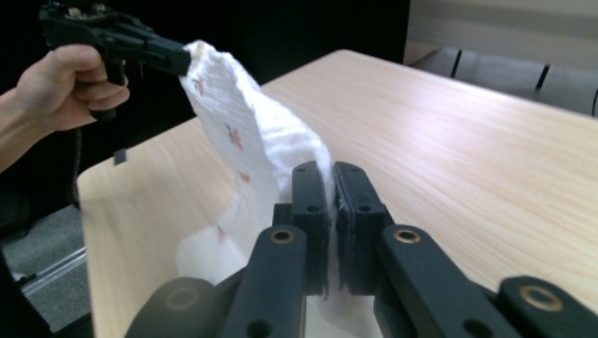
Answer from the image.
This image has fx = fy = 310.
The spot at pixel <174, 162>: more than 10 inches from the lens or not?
yes

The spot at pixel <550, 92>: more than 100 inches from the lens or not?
no

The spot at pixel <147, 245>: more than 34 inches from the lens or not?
no

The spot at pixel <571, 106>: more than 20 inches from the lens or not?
yes

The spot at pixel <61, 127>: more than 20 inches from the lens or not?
no

